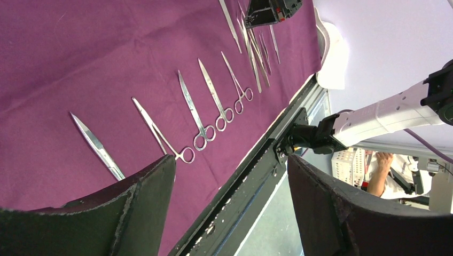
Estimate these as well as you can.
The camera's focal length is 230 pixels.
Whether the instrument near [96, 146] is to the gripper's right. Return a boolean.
False
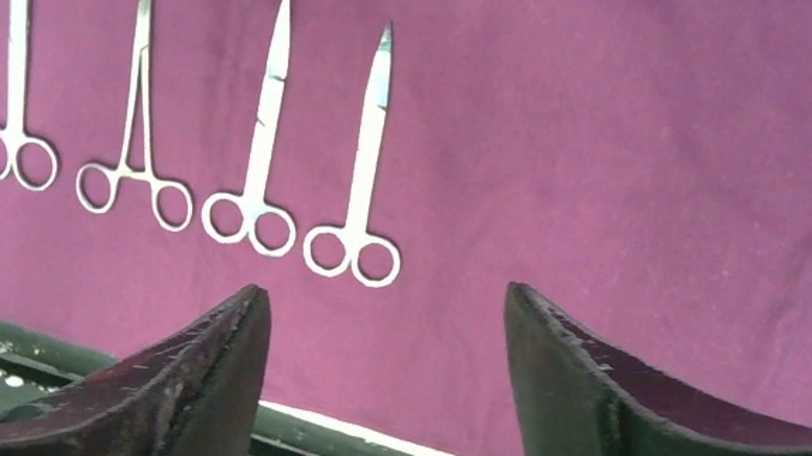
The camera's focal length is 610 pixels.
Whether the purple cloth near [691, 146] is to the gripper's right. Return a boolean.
True
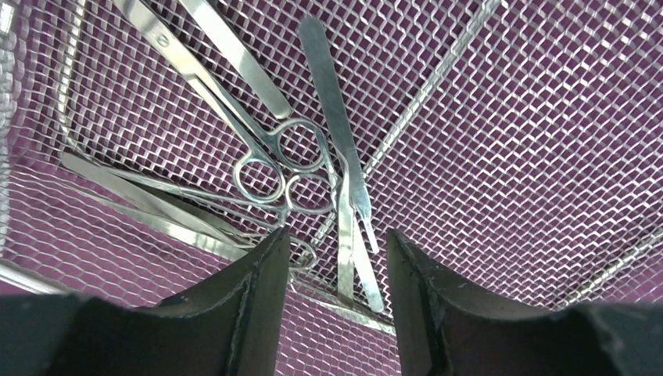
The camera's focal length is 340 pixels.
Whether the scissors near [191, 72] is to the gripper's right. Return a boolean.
False
